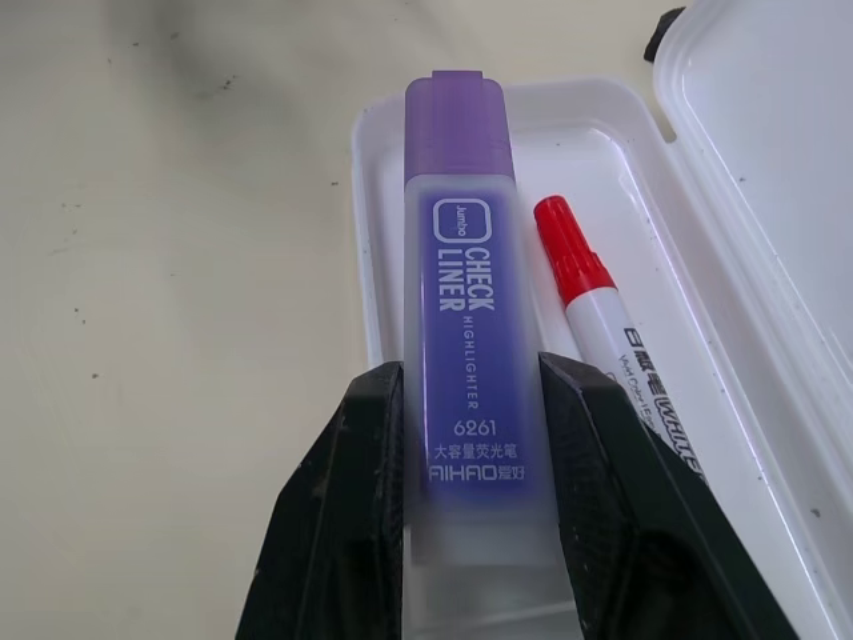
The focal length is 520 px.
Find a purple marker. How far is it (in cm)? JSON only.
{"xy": [472, 379], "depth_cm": 9.0}
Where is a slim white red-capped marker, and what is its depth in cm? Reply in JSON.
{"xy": [605, 334], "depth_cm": 12.8}
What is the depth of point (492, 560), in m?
0.084
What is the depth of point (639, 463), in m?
0.064
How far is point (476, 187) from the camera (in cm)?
10.9
